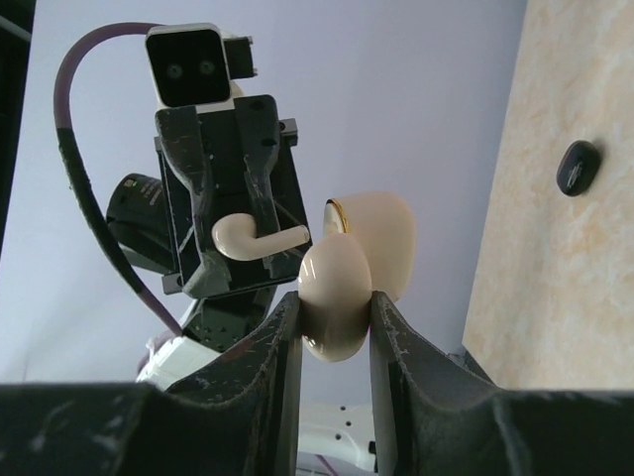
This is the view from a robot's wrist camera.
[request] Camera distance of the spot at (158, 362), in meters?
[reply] About 0.443 meters from the camera.
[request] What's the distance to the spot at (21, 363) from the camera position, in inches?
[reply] The spot at (21, 363) sits about 36.2 inches away.
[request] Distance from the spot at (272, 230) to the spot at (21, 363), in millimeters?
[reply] Around 1007 millimeters.
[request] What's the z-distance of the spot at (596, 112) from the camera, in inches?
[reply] Around 16.4 inches.
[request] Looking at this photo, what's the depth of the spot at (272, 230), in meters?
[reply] The camera is 0.148 meters from the spot at (272, 230).
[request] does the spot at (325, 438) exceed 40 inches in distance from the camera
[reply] no
